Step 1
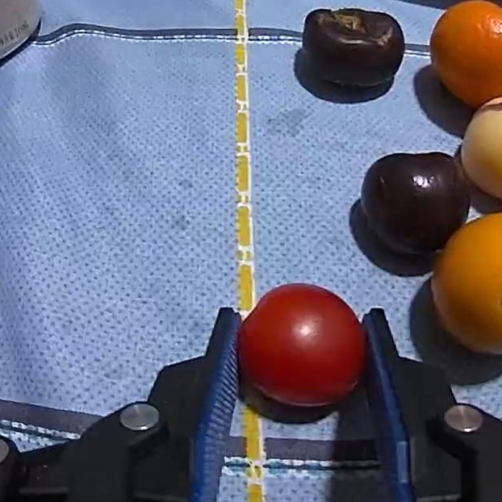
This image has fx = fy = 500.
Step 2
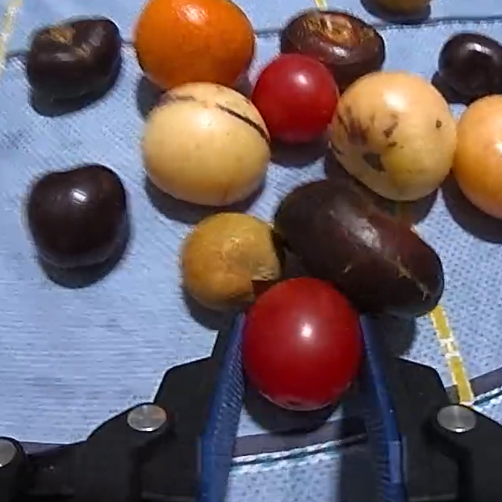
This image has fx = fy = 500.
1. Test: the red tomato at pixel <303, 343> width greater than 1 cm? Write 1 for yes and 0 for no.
1
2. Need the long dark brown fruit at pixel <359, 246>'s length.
4.5 cm.
